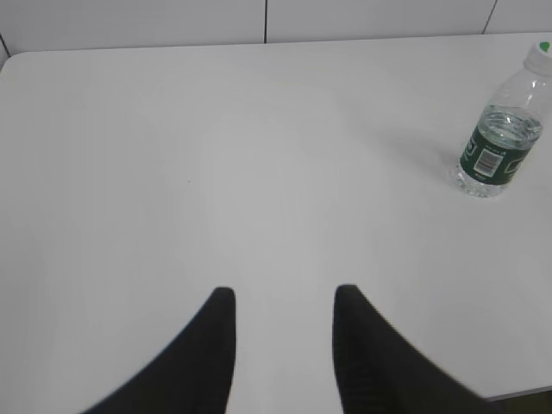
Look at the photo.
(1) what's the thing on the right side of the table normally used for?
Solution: holding drinking water
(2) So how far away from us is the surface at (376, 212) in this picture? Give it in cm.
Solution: 43.4 centimetres.
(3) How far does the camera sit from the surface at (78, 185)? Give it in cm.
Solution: 45.9 centimetres.
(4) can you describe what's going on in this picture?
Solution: a mostly bare white tabletop is seen from above, with a clear plastic bottle with a green label standing near the right edge. two dark gripper fingers poke in from the bottom of the view. nothing is being held between them.
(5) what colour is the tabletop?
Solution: white
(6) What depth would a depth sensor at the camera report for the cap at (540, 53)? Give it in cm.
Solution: 36.3 centimetres.
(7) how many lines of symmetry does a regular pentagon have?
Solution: a regular pentagon has five lines of symmetry.
